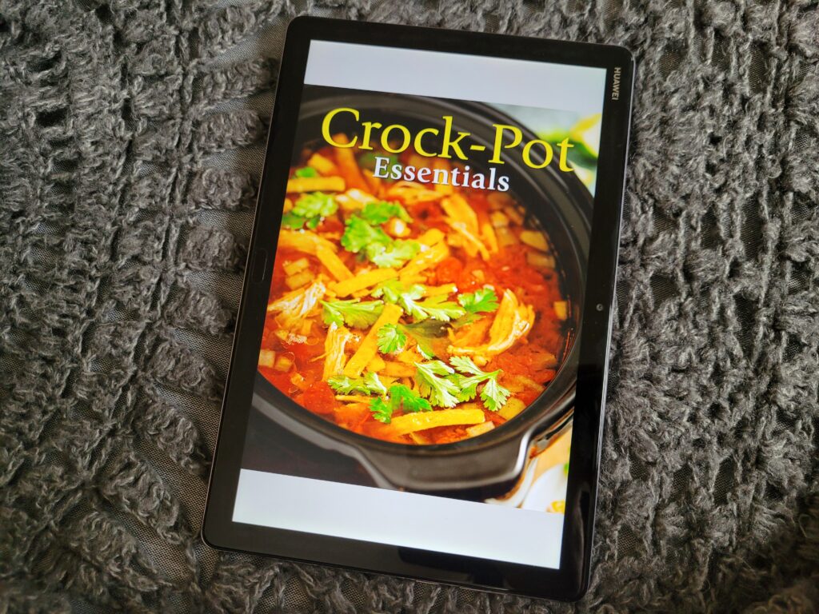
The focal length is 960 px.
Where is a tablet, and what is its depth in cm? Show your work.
Pixel: (428, 308)
Opposite edges: (395, 574), (465, 33)
Size in pixels = √((465 − 395)² + (574 − 33)²) = 546 px
True size ≈ 24.6 cm
Distance = focal length × true size / size in pixels = 960 × 24.6 / 546 = 43.3 cm
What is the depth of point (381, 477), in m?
0.42
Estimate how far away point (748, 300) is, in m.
0.43
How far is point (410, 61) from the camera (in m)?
0.45
